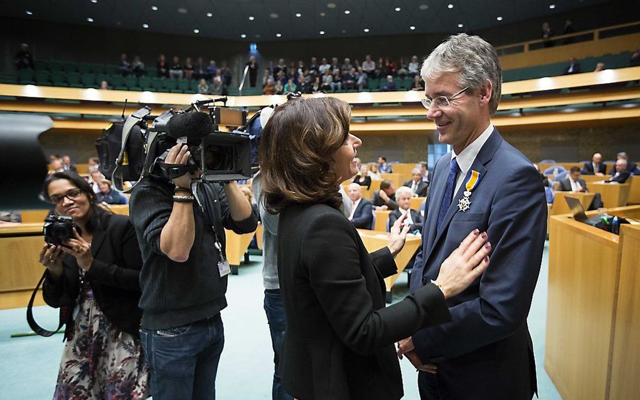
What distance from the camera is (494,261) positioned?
1.02m

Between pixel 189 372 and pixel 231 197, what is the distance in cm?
66

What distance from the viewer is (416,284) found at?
1329 millimetres

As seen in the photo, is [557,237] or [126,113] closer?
[557,237]

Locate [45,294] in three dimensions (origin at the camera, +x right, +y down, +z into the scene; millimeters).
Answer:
(-1197, 412, 1764)

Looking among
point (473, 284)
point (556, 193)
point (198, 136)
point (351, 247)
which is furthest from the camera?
point (556, 193)

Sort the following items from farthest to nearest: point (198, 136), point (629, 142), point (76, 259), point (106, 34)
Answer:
point (106, 34) → point (629, 142) → point (76, 259) → point (198, 136)

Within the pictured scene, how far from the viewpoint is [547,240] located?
7277 mm

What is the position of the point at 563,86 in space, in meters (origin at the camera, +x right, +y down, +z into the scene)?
(7.57, -3.55, 12.60)

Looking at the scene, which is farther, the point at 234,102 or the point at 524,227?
the point at 234,102

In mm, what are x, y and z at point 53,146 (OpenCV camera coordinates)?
(-10636, -2142, 16156)

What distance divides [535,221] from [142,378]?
1607 millimetres

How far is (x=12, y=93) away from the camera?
44.2 ft

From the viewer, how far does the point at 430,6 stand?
15242 millimetres

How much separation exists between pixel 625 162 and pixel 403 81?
9617 millimetres

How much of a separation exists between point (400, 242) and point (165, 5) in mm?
17055

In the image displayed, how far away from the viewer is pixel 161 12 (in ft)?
52.5

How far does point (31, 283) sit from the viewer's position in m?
3.59

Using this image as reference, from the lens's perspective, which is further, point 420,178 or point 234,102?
point 234,102

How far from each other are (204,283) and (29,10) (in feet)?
64.8

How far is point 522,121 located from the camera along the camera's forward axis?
45.4 ft

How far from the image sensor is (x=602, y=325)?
187 cm

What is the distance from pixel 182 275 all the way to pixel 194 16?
17.7 m
